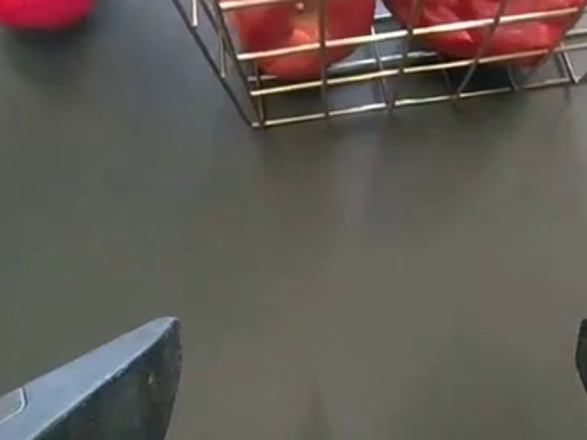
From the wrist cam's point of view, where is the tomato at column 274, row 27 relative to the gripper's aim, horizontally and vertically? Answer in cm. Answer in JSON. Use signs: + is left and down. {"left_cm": 3.8, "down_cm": -6.5}
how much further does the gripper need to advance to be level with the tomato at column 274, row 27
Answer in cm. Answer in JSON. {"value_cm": 13.4}
